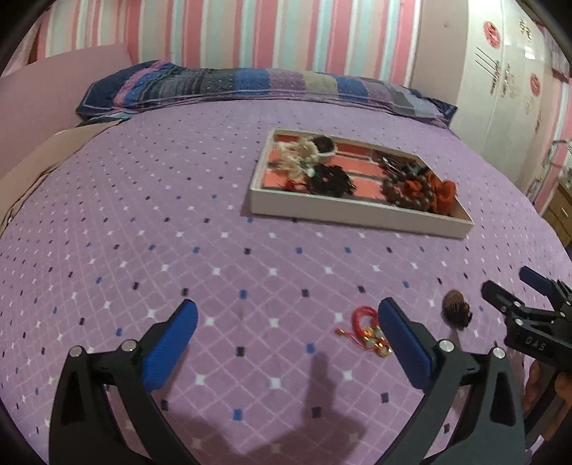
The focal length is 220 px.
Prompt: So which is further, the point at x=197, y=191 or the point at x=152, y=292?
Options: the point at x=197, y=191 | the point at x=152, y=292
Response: the point at x=197, y=191

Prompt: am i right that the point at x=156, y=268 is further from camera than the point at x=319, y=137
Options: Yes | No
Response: No

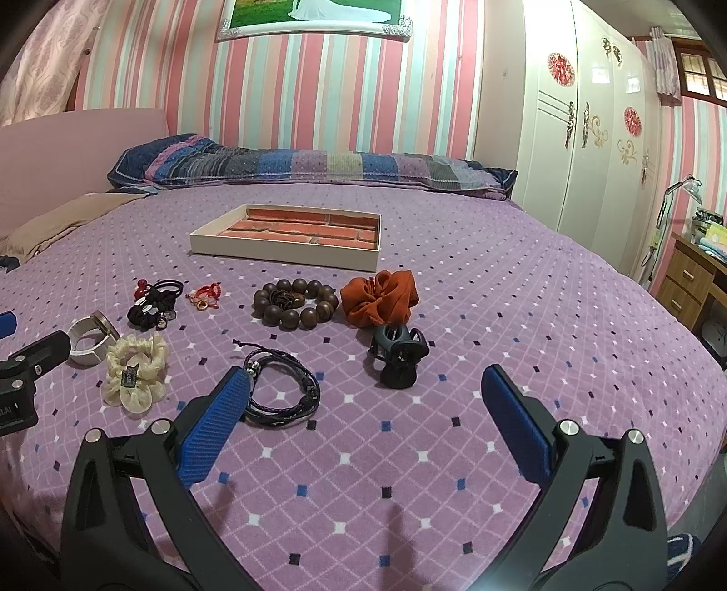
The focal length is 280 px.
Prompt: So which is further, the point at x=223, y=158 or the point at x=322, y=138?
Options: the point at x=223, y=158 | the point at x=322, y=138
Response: the point at x=322, y=138

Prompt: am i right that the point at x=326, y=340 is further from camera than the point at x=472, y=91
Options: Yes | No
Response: No

